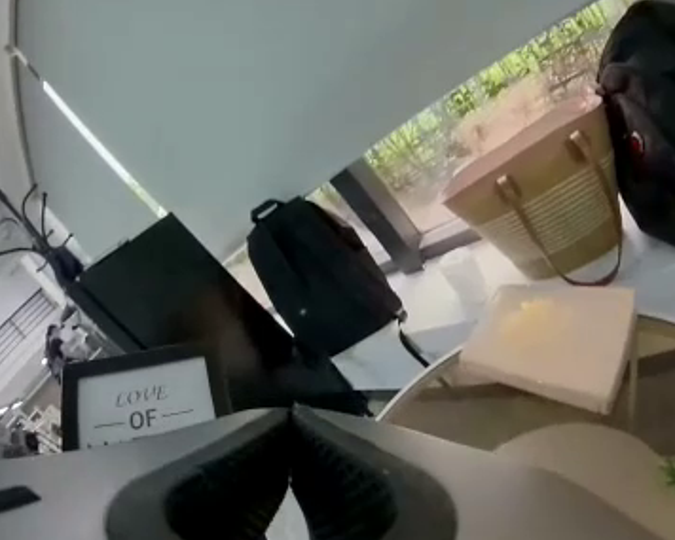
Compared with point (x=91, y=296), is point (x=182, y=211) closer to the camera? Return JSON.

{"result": false}

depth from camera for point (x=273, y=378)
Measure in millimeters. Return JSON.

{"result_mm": 952}

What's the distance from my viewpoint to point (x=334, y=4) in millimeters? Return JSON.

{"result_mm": 515}

